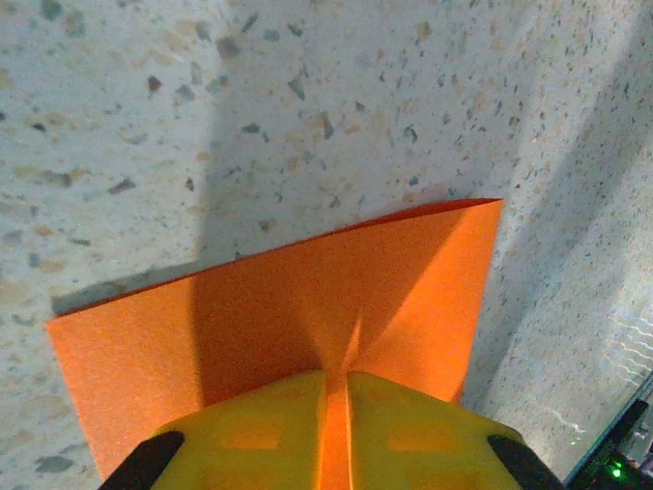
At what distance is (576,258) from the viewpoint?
0.549 ft

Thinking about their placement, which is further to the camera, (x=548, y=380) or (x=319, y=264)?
(x=548, y=380)

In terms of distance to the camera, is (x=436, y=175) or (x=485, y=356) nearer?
(x=436, y=175)

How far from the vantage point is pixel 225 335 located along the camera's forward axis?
0.232 ft

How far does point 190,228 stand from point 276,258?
0.016 meters

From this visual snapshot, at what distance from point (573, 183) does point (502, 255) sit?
0.142 feet

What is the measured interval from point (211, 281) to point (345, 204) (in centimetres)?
3.0

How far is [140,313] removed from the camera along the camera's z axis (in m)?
0.060

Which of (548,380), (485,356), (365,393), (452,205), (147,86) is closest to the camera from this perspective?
(147,86)

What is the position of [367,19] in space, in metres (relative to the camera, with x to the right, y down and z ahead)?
(0.007, -0.039, 0.068)

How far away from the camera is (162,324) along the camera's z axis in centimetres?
6.3

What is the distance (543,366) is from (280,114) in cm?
18.3

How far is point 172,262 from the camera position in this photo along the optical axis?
62mm

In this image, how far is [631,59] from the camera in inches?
5.37

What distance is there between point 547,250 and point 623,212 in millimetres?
71

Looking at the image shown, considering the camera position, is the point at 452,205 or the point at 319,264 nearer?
the point at 319,264

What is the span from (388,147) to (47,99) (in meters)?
0.057

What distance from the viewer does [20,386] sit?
55mm

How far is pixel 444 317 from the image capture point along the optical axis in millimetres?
110

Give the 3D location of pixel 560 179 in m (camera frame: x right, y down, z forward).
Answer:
(0.078, -0.022, 0.133)

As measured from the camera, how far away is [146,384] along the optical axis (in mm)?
65

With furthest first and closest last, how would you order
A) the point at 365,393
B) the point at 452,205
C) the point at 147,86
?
1. the point at 452,205
2. the point at 365,393
3. the point at 147,86

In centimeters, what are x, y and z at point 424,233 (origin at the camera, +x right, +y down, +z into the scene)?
(2.2, -0.3, 9.3)
